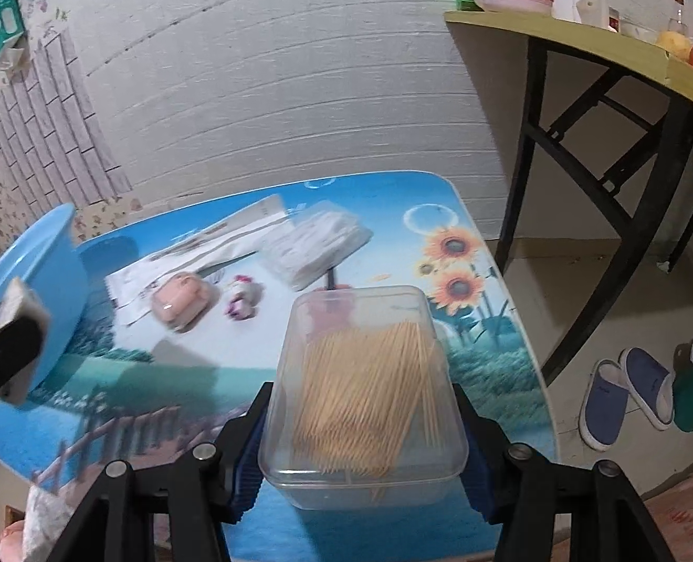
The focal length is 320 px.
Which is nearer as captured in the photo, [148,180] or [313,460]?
[313,460]

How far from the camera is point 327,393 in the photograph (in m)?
0.11

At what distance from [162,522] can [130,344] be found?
0.496 ft

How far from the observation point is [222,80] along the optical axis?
0.60 m

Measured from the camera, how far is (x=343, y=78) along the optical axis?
61.3 cm

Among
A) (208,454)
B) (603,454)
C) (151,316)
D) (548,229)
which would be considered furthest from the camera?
(548,229)

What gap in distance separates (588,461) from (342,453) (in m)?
0.79

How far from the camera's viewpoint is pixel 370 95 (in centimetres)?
64.2

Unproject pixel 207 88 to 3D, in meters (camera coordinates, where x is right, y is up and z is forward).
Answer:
(-0.332, 0.462, 0.611)

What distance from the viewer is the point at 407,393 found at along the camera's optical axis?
0.10 m

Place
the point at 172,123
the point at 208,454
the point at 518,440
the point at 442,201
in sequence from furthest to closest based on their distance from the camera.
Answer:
the point at 172,123 → the point at 442,201 → the point at 518,440 → the point at 208,454

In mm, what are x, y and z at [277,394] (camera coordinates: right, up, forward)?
(-25, -39, 106)

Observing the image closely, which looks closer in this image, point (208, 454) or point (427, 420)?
point (208, 454)

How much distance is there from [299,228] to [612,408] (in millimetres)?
829

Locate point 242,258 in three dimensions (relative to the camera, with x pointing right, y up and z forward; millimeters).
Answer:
(-93, 21, 276)

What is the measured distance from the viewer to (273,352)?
0.20 m

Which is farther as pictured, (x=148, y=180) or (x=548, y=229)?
(x=548, y=229)

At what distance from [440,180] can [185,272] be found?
269 mm

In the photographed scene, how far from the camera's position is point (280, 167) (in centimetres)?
78.4

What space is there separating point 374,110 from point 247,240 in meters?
0.55

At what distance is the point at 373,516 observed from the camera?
123 millimetres

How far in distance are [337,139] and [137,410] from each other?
0.71m

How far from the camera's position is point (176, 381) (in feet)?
0.63
